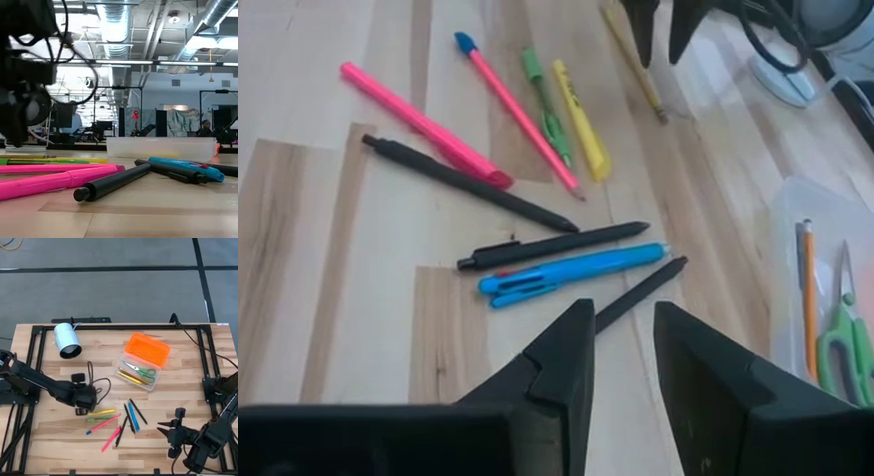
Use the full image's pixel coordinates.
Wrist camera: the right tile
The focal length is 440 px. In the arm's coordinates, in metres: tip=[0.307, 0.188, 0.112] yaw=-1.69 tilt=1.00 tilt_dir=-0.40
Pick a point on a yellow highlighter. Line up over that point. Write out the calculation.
Yellow highlighter: pixel (582, 122)
Where the gripper would land: (495, 418)
Gap right in the picture ~ 0.043 m
Gap up in the picture ~ 0.232 m
Picture right, in the arm's axes = (cos(yaw), sin(yaw)) = (cos(-1.69), sin(-1.69)) = (-0.119, -0.993)
Picture up, in the arm's axes = (-sin(yaw), cos(yaw)) = (0.993, -0.119)
Move = gap right * picture right + gap up * picture up = 0.043 * (-0.119, -0.993) + 0.232 * (0.993, -0.119) = (0.225, -0.070) m
Target = tip + move = (0.307, 0.188) + (0.225, -0.070) = (0.532, 0.118) m
Distance to move = sqrt(0.225**2 + (-0.070)**2) = 0.236 m
Lined up to begin with (within 0.02 m)? 0.236 >= 0.02, so no
